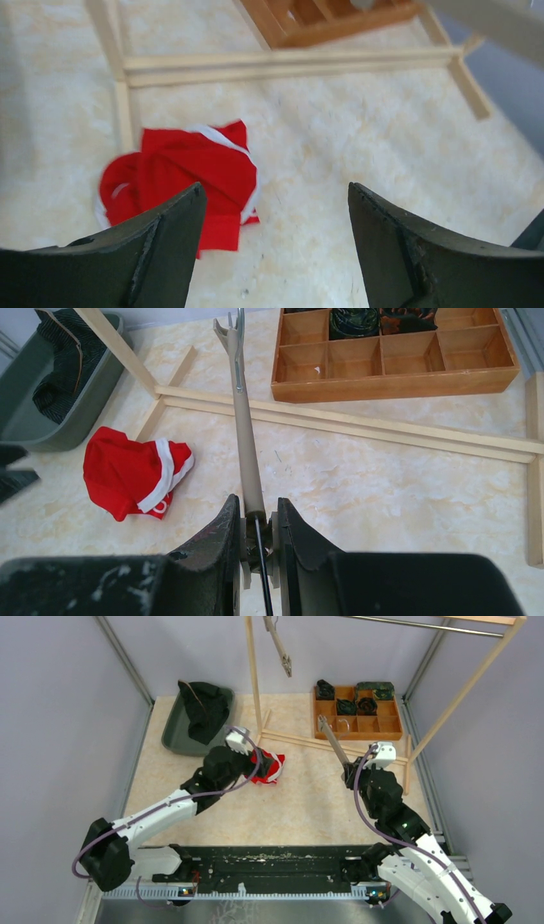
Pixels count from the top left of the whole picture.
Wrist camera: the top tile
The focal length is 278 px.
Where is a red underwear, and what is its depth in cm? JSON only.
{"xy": [186, 167], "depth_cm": 23.4}
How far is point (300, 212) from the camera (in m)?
0.352
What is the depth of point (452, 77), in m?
0.543
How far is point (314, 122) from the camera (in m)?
0.412
